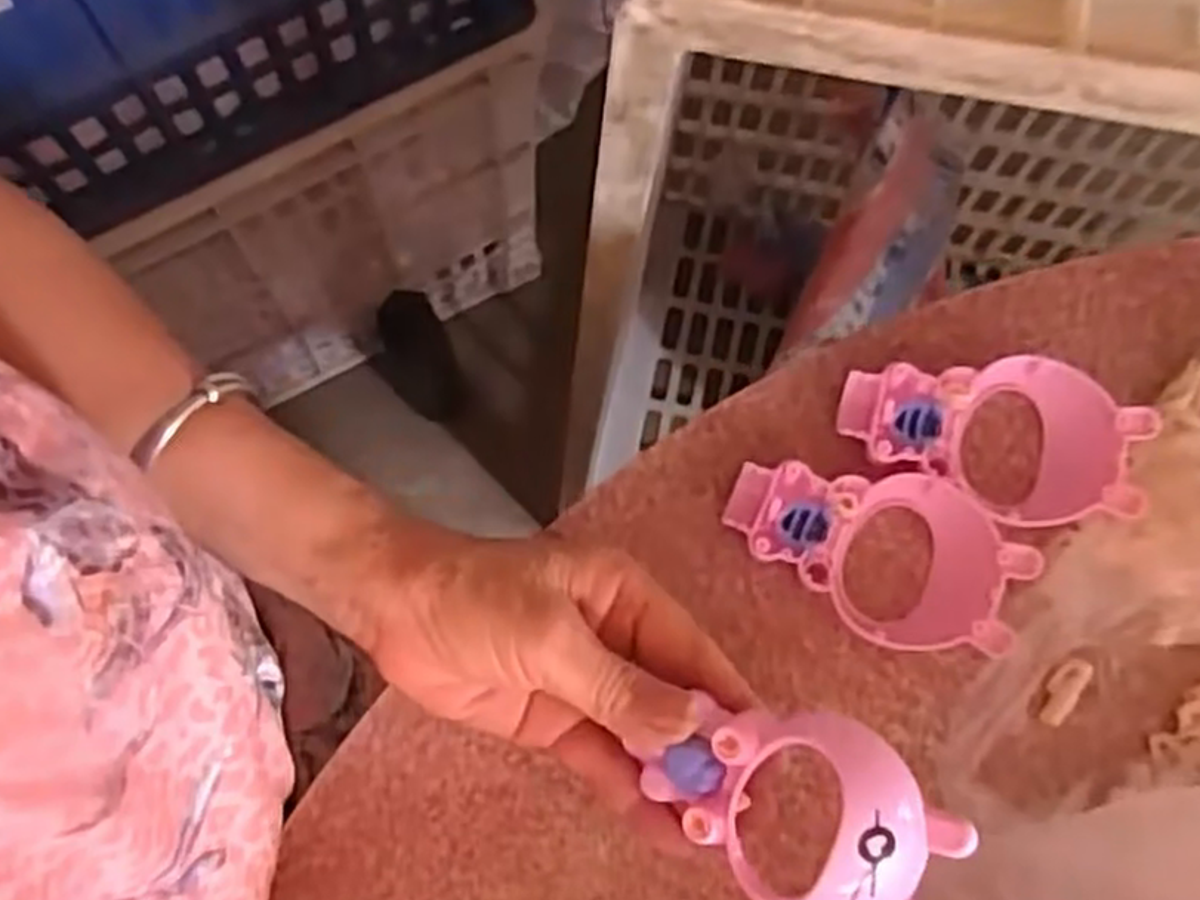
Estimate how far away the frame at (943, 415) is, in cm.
36.9
